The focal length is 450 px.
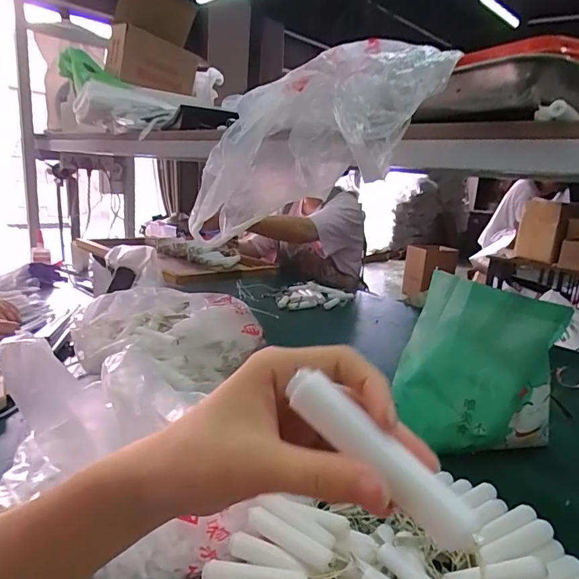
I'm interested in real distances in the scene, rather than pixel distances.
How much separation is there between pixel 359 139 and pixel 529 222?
7.351ft

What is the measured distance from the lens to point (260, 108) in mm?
573

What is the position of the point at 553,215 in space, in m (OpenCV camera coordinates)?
(1.274, -0.355, 2.157)

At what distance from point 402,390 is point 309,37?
945mm

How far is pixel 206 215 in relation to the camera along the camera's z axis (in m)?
0.608

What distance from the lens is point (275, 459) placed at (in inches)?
7.28

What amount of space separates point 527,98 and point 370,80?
0.145 metres

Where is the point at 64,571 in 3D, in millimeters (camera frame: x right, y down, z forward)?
(-124, 156, 246)

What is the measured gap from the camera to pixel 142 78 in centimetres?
119.5

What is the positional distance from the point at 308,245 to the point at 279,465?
1436 mm

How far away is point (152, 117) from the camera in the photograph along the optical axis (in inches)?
36.13

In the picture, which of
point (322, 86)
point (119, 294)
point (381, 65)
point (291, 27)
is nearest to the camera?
point (381, 65)

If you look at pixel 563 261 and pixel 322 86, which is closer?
pixel 322 86

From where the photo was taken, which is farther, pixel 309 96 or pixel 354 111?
pixel 309 96

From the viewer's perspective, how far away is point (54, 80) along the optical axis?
1.211 metres

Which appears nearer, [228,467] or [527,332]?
[228,467]

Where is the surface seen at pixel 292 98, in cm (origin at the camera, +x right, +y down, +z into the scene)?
(0.4, -23.6, 55.2)

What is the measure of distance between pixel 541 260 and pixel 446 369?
6.652ft

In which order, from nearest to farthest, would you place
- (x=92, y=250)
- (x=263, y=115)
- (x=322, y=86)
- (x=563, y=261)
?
(x=322, y=86)
(x=263, y=115)
(x=92, y=250)
(x=563, y=261)

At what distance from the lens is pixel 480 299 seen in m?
0.560

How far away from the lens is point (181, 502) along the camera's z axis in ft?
0.669

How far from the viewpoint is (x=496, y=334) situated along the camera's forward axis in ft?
1.811

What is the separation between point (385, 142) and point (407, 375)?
13.68 inches
